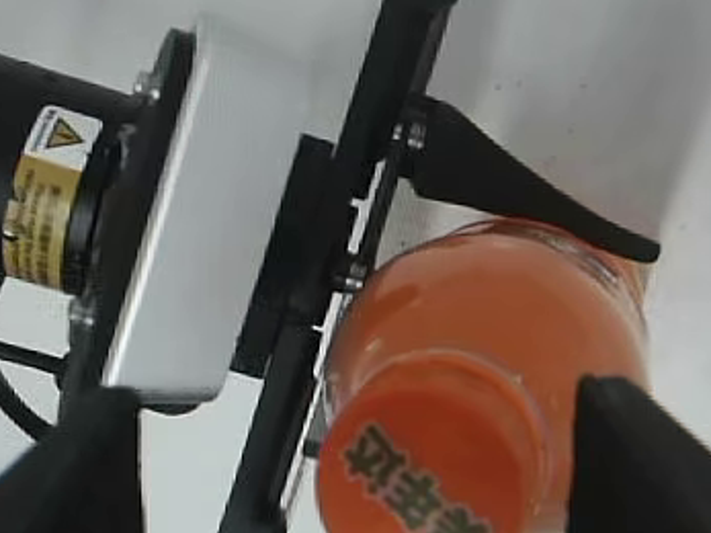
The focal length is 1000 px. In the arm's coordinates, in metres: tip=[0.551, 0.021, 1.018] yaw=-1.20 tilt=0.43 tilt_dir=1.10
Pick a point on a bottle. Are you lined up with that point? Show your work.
Bottle: pixel (468, 343)
Going straight down, the gripper lands at: (400, 415)
Error right in the image ~ 0.006 m
Error up in the image ~ 0.007 m
Image right, in the arm's axes = (cos(yaw), sin(yaw)) = (cos(-1.20), sin(-1.20)) = (0.362, -0.932)
Image up, in the arm's axes = (-sin(yaw), cos(yaw)) = (0.932, 0.362)
Move = error right * image right + error up * image up = 0.006 * (0.362, -0.932) + 0.007 * (0.932, 0.362) = (0.009, -0.003) m
New position = tip + move = (0.551, 0.021) + (0.009, -0.003) = (0.560, 0.018) m
Length of the move = sqrt(0.009**2 + (-0.003)**2) = 0.009 m
Lined up (within 0.02 m)? 0.009 < 0.02, so yes
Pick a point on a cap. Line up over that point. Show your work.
Cap: pixel (431, 470)
Going straight down, the gripper lands at: (400, 415)
Error right in the image ~ 0.005 m
Error up in the image ~ -0.007 m
Image right, in the arm's axes = (cos(yaw), sin(yaw)) = (cos(-1.20), sin(-1.20)) = (0.362, -0.932)
Image up, in the arm's axes = (-sin(yaw), cos(yaw)) = (0.932, 0.362)
Move = error right * image right + error up * image up = 0.005 * (0.362, -0.932) + (-0.007) * (0.932, 0.362) = (-0.005, -0.007) m
New position = tip + move = (0.551, 0.021) + (-0.005, -0.007) = (0.546, 0.014) m
Length of the move = sqrt((-0.005)**2 + (-0.007)**2) = 0.009 m
Lined up to begin with (within 0.02 m)? 0.009 < 0.02, so yes
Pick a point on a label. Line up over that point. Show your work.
Label: pixel (62, 138)
Going straight down, the gripper lands at: (400, 415)
Error right in the image ~ -0.110 m
Error up in the image ~ 0.038 m
Image right, in the arm's axes = (cos(yaw), sin(yaw)) = (cos(-1.20), sin(-1.20)) = (0.362, -0.932)
Image up, in the arm's axes = (-sin(yaw), cos(yaw)) = (0.932, 0.362)
Move = error right * image right + error up * image up = -0.110 * (0.362, -0.932) + 0.038 * (0.932, 0.362) = (-0.004, 0.116) m
New position = tip + move = (0.551, 0.021) + (-0.004, 0.116) = (0.547, 0.137) m
Length of the move = sqrt((-0.004)**2 + 0.116**2) = 0.116 m
Lined up to begin with (within 0.02 m)? 0.116 >= 0.02, so no
